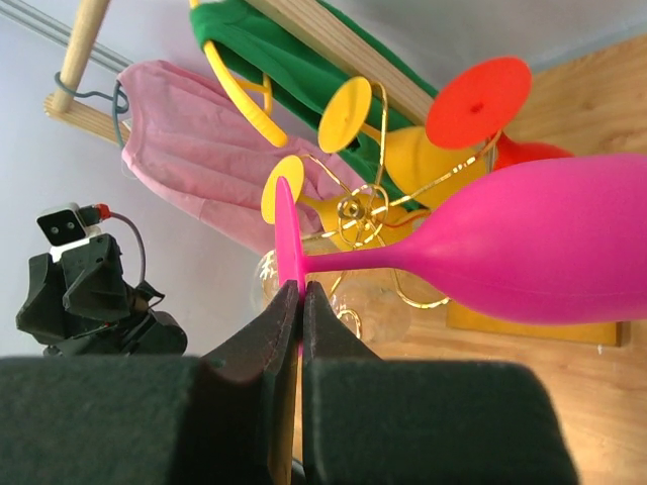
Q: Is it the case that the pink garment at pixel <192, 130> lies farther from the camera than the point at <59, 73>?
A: yes
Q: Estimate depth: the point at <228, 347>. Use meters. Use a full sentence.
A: From the viewpoint of this photo, the point at <228, 347> is 0.085 meters away.
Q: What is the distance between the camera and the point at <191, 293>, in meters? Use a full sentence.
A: The camera sees the point at <191, 293> at a depth of 0.962 meters.
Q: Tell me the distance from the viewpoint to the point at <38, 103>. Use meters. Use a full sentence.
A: From where the picture was taken, the point at <38, 103> is about 0.787 meters away.
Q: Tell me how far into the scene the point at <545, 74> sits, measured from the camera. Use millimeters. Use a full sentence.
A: The point at <545, 74> has a depth from the camera of 605 millimeters.
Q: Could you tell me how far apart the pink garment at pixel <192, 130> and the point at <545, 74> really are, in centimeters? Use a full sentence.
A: distance from the pink garment at pixel <192, 130> to the point at <545, 74> is roughly 62.8 centimeters
